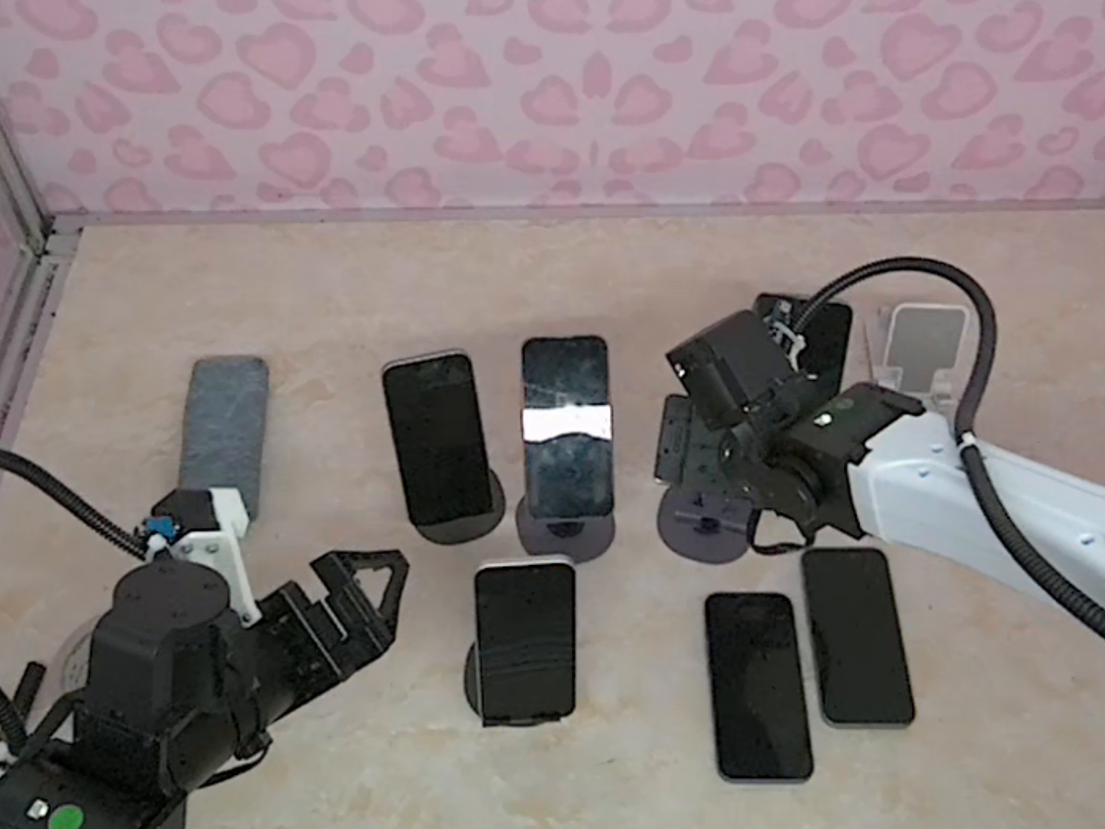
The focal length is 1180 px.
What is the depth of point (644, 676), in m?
0.919
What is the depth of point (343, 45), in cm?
110.3
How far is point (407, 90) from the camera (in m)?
1.147
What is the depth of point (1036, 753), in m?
0.888
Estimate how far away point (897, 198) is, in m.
1.265
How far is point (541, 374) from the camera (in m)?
0.934
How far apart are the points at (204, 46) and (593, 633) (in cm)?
63.6
